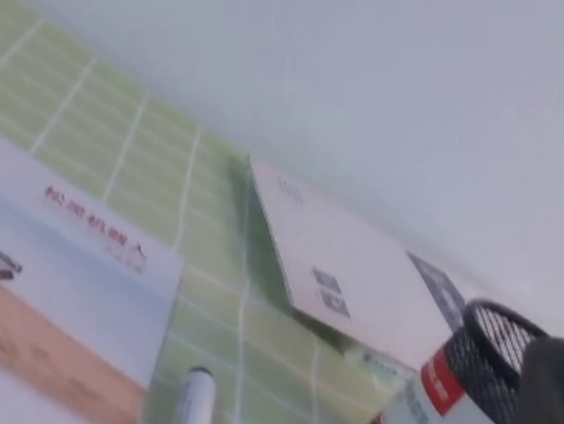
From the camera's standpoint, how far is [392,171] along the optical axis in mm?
808

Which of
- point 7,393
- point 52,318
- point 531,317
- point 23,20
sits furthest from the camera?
point 531,317

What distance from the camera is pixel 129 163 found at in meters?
0.623

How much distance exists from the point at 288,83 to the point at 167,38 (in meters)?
0.100

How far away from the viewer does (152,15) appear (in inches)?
29.94

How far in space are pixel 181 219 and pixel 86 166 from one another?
0.066 m

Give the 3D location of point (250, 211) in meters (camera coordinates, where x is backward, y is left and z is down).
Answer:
(-0.687, 0.022, -0.001)

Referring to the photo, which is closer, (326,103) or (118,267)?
(118,267)

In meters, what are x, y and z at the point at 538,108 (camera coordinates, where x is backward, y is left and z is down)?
(-0.779, -0.194, -0.079)

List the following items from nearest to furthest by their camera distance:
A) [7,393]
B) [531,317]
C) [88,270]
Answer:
[7,393], [88,270], [531,317]

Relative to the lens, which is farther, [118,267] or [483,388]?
[118,267]

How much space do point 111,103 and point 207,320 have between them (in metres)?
0.229

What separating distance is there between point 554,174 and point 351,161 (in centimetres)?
15.8

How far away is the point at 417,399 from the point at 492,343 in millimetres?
46

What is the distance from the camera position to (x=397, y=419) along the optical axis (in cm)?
46.8

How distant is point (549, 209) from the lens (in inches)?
32.15

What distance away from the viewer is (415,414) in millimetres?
458

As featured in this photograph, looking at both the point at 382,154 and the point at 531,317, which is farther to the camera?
the point at 531,317

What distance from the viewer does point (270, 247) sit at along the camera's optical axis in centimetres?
65.5

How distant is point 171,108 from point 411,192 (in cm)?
20.7

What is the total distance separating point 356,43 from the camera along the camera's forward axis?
763mm

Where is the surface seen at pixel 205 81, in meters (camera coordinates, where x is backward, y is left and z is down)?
(-0.781, 0.060, -0.102)

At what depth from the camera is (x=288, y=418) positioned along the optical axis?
48.9cm
